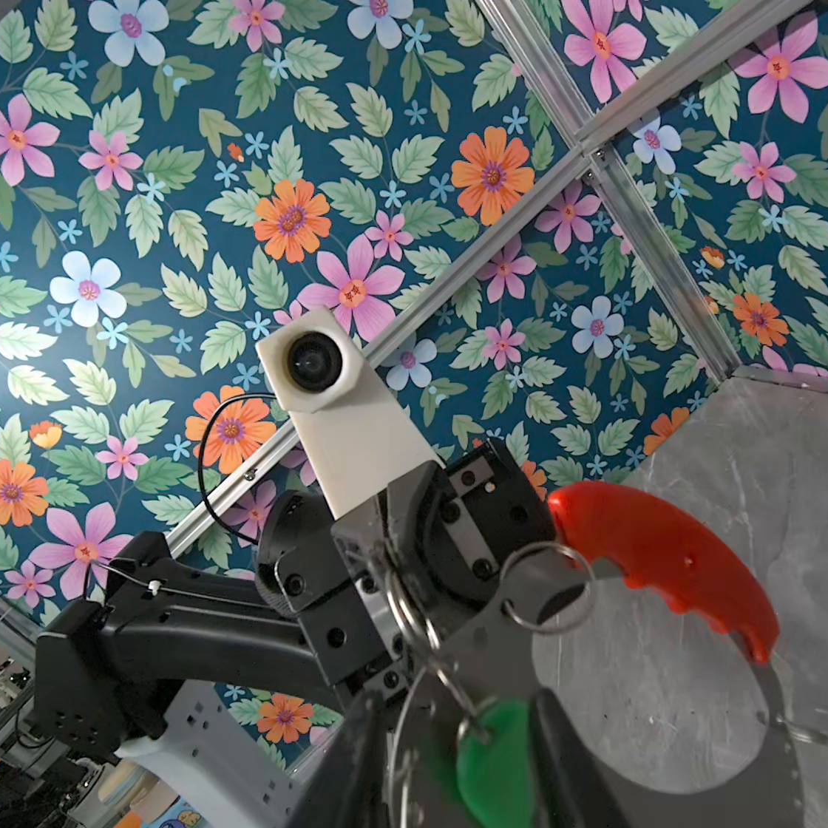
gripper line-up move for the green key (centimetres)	right: 1.3, down: 2.2
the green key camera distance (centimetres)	10.3
